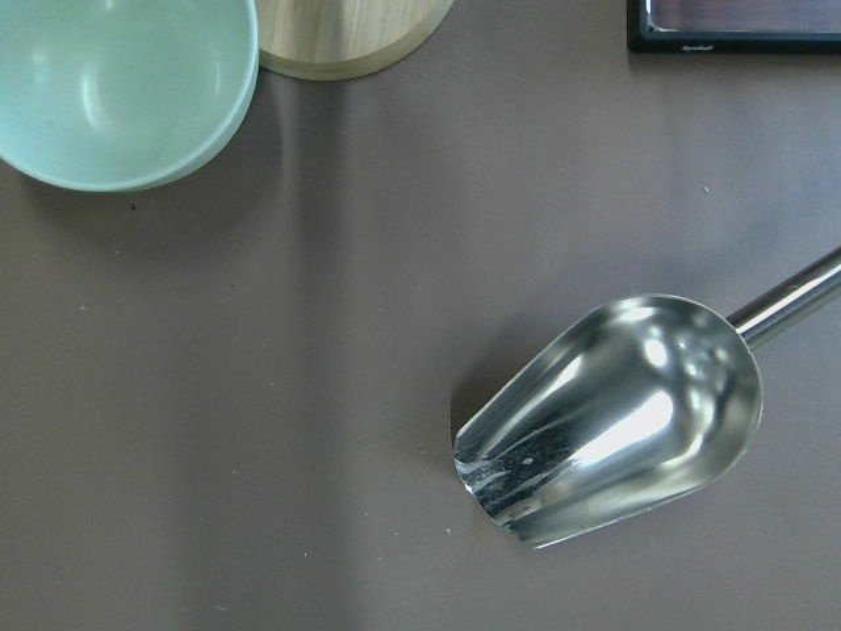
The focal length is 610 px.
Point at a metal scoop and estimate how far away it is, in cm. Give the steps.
Position in the image: (637, 406)
Endpoints: (625, 300), (700, 488)
Size in pixels = √((700 − 625)² + (488 − 300)²) = 202 px
Actual size ≈ 9.6 cm
Depth = focal length × actual size ÷ size in pixels = 610 × 9.6 ÷ 202 = 29.0 cm
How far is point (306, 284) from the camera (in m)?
0.317
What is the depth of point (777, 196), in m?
0.322
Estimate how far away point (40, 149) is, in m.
0.277
